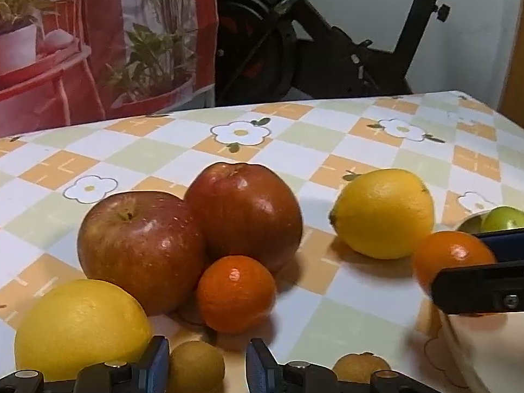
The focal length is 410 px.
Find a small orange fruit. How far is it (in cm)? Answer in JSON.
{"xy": [235, 294], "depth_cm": 18.4}
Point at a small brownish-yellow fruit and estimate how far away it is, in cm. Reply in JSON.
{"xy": [196, 367], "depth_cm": 16.5}
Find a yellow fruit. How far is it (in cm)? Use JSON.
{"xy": [383, 213], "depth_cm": 21.2}
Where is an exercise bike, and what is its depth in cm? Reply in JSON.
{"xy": [263, 59], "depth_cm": 124.9}
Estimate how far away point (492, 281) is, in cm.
12.1
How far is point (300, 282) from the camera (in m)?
0.233
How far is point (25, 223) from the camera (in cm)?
28.3
